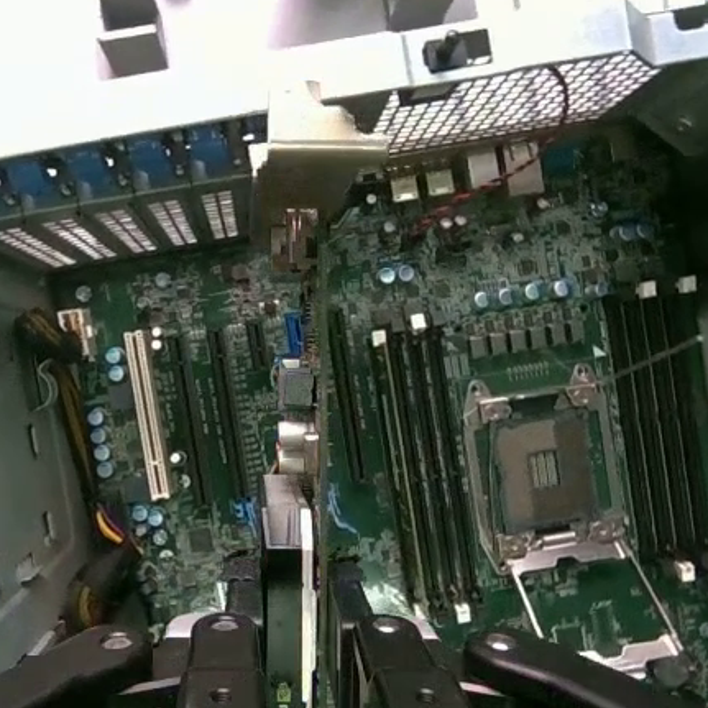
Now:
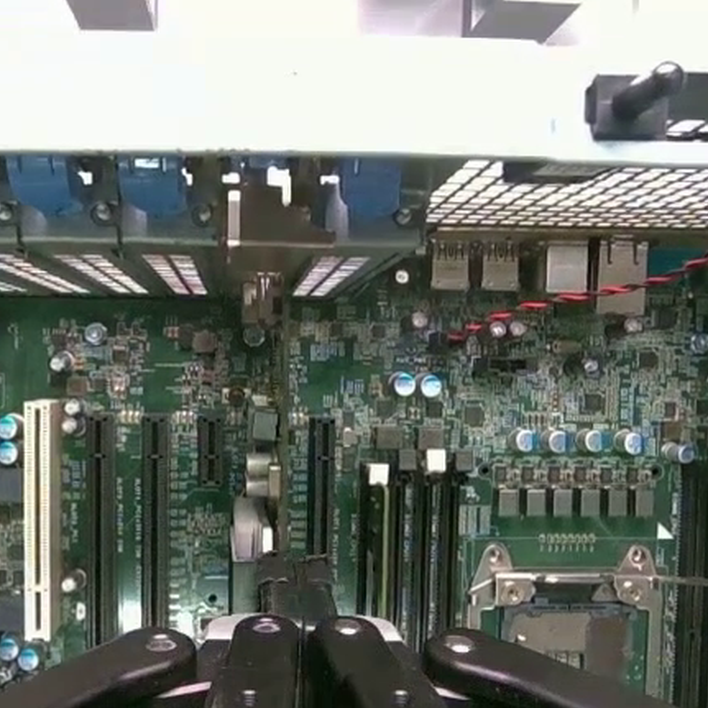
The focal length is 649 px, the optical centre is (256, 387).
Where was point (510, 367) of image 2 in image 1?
[460, 248]
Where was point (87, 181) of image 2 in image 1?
[168, 153]
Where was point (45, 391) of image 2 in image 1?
[134, 327]
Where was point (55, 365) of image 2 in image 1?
[138, 307]
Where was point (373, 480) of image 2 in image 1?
[376, 343]
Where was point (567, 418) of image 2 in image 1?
[511, 280]
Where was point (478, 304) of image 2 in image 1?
[430, 210]
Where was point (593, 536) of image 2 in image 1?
[546, 363]
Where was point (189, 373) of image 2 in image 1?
[233, 296]
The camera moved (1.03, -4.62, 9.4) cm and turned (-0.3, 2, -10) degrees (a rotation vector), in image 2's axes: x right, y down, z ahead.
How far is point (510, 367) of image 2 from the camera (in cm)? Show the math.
Match in image 1: (460, 248)
Lens distortion: small
With the camera's turn undone = (460, 248) rotated by (0.3, -2, 10) degrees = (457, 281)
Disparity in y = 281 - 367 = -86 px
Pixels from centre = 281 - 387 = -106 px
Depth = (focal length · move down - pixels from centre · move ahead) / disparity = (649 · (-4.62) - (-106) · 9.4) / (-86) = (-2998.38 - (-996.4)) / (-86) = -2001.98 / (-86) = 23.3 cm
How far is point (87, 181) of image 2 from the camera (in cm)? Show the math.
Match in image 1: (168, 153)
Lens distortion: small
With the camera's turn undone = (168, 153) rotated by (0.3, -2, 10) degrees = (187, 134)
Disparity in x = 187 - 87 = 100 px
Pixels from centre = 187 - 256 = -69 px
Depth = (focal length · move right - pixels from centre · move ahead) / disparity = (649 · 1.03 - (-69) · 9.4) / 100 = (668.47 - (-648.6)) / 100 = 1317.07 / 100 = 13.2 cm
